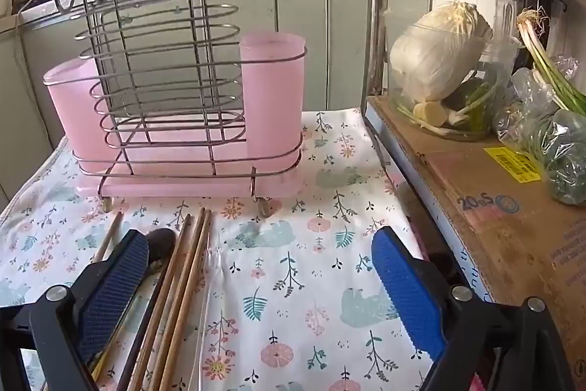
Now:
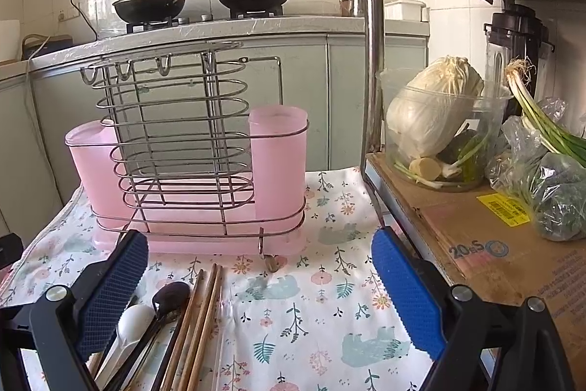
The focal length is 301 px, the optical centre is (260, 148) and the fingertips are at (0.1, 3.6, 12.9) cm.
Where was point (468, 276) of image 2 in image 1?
[478, 231]
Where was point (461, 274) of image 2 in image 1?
[470, 228]
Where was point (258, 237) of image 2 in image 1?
[250, 178]
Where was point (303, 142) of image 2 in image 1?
[301, 71]
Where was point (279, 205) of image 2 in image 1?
[273, 141]
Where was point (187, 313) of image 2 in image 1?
[171, 263]
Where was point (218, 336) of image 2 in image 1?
[204, 290]
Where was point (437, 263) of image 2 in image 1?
[444, 215]
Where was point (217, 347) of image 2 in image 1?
[203, 302]
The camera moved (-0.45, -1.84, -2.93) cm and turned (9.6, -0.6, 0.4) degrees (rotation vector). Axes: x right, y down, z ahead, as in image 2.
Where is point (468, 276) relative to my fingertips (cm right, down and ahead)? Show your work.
Same point in image 1: (478, 231)
Lens distortion: too large to triangulate
Depth by eye ≈ 22.8 cm
Right of the camera ≈ 21.0 cm
Down from the camera ≈ 12.9 cm
From the fingertips = (right, down, depth) − fingertips = (21.0, 12.9, 22.8) − (0.1, 3.6, 12.9) = (20.9, 9.3, 9.9) cm
Between the fingers? no
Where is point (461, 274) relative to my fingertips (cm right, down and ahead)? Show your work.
Same point in image 1: (470, 228)
Lens distortion: too large to triangulate
Depth by eye ≈ 23.6 cm
Right of the camera ≈ 20.5 cm
Down from the camera ≈ 12.8 cm
From the fingertips = (right, down, depth) − fingertips = (20.5, 12.8, 23.6) − (0.1, 3.6, 12.9) = (20.4, 9.2, 10.7) cm
Between the fingers? no
